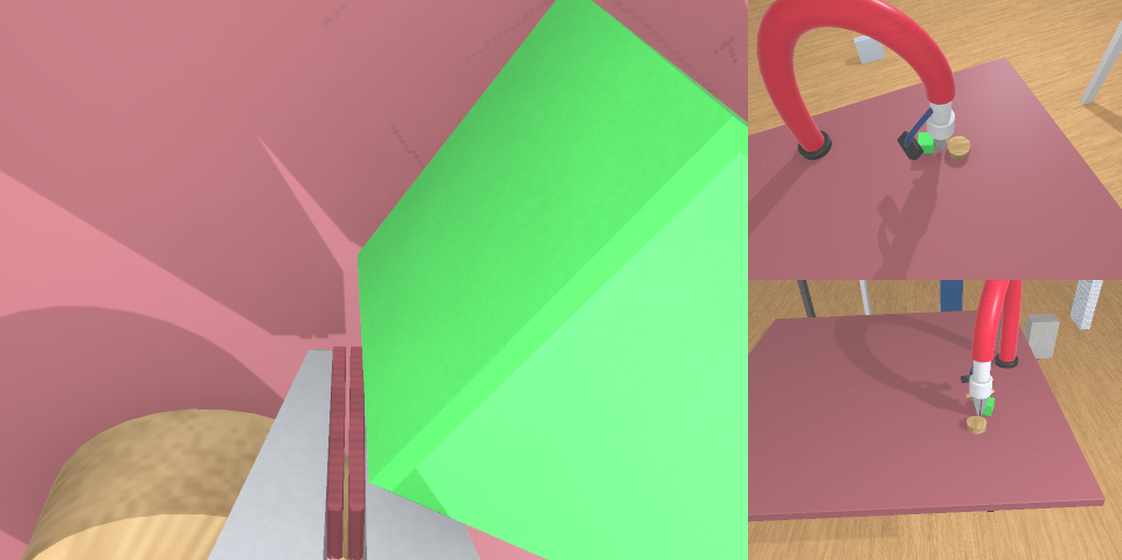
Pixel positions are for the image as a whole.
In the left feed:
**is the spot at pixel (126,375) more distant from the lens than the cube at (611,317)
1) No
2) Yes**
2

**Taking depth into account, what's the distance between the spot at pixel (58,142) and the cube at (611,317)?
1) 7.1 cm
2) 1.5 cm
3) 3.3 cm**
1

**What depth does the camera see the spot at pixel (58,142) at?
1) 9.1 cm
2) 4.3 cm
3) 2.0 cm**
1

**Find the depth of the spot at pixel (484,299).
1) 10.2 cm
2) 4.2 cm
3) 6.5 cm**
3

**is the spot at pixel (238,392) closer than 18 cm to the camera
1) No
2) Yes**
2

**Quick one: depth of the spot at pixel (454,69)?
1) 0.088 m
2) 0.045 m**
1

